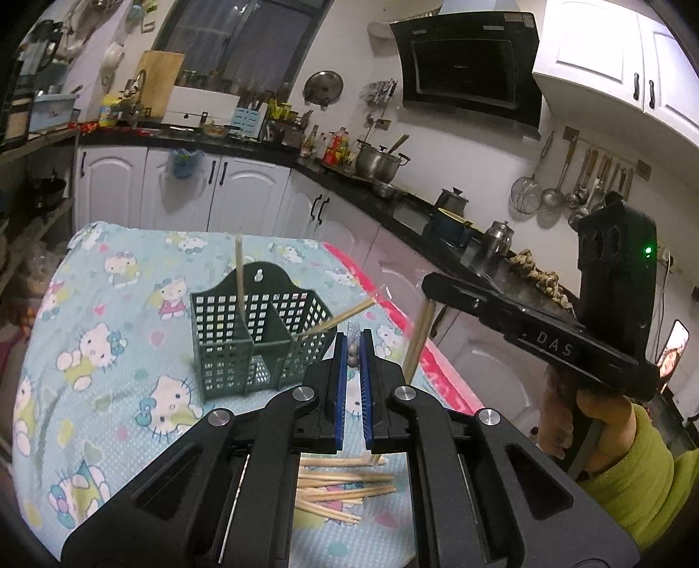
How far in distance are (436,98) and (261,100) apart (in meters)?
1.196

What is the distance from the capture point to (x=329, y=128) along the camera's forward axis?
1875 millimetres

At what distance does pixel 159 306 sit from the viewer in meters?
0.379

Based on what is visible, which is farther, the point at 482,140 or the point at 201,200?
the point at 201,200

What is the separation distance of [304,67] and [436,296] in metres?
2.096

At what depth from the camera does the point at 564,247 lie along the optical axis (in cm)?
82.2

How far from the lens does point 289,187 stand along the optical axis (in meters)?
1.447

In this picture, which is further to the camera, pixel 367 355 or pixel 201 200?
pixel 201 200

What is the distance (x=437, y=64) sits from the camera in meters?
1.026

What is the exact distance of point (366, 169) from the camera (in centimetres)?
127.0

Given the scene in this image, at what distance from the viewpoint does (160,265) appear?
0.466 metres

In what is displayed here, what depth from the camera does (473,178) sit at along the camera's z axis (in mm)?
1152

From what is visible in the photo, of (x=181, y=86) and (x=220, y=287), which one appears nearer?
(x=220, y=287)

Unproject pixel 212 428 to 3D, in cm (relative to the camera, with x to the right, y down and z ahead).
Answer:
(-3.8, 4.2, 6.0)

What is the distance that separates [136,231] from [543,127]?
5.037 feet

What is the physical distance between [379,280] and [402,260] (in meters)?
0.114

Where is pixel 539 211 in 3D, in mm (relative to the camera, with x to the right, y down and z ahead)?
(802, -279, 902)

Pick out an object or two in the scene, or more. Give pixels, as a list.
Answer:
- dark green perforated utensil caddy [258,341]
- Hello Kitty tablecloth [101,362]
